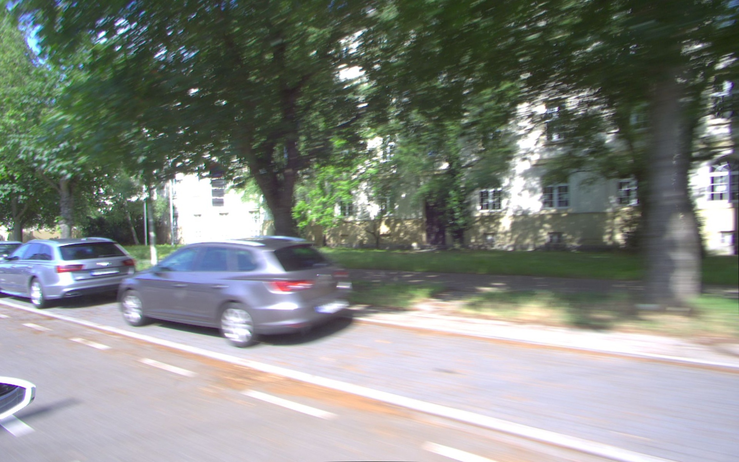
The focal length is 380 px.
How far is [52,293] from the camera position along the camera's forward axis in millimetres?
7940

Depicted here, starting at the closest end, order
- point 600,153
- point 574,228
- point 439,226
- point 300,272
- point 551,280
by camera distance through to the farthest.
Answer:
point 300,272 → point 551,280 → point 600,153 → point 574,228 → point 439,226

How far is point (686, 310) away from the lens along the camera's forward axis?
564 cm

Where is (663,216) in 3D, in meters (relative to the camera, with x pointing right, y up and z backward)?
(4.48, 0.32, -5.78)

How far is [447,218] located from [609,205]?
9.25 meters

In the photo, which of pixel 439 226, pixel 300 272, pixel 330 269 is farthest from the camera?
pixel 439 226

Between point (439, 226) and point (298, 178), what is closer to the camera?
point (298, 178)

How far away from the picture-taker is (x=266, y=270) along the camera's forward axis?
5079 mm

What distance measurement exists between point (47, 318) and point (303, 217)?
21945mm

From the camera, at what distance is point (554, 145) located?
1073 centimetres

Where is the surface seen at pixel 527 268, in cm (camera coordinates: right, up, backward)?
(510, -94, -1225)

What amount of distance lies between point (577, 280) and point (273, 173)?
8.31m

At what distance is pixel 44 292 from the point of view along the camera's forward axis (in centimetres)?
811

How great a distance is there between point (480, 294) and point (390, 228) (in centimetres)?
2143

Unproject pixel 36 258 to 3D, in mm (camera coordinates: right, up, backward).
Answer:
(-7491, -440, -8494)

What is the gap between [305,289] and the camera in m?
5.11

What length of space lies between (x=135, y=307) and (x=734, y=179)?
1167 inches

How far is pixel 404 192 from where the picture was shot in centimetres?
2873

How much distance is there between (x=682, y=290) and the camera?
5666 mm

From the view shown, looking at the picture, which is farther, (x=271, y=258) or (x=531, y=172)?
(x=531, y=172)

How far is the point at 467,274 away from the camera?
444 inches

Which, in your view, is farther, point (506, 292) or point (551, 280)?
point (551, 280)

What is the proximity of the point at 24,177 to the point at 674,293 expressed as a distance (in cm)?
2656
